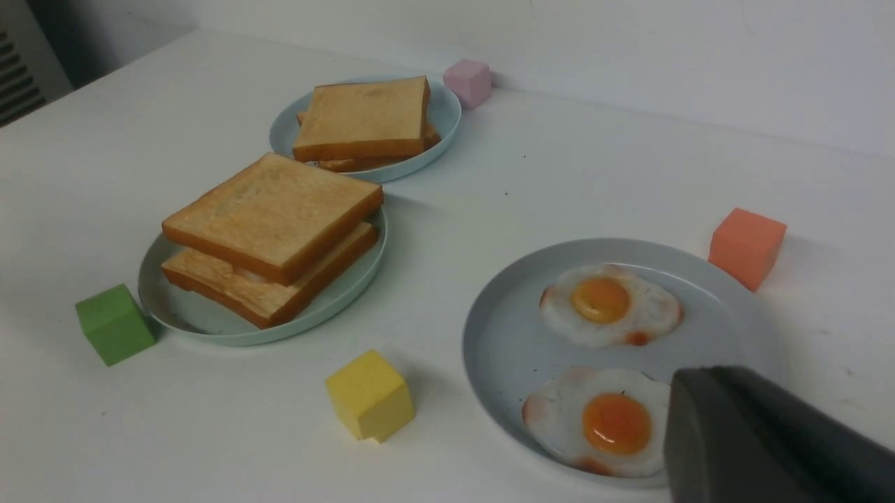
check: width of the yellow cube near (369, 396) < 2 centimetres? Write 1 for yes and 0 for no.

0

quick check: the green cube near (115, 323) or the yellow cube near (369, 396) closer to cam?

The yellow cube is nearer.

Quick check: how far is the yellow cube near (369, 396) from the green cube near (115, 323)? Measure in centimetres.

That's roughly 19 centimetres.

